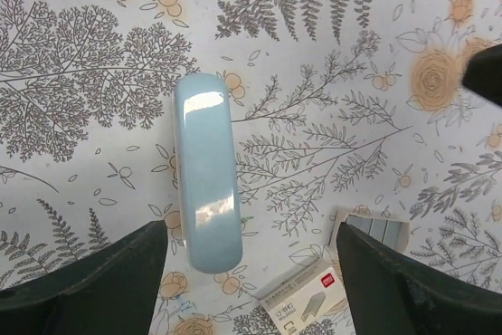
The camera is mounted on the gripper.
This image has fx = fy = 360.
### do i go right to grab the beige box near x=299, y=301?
Yep

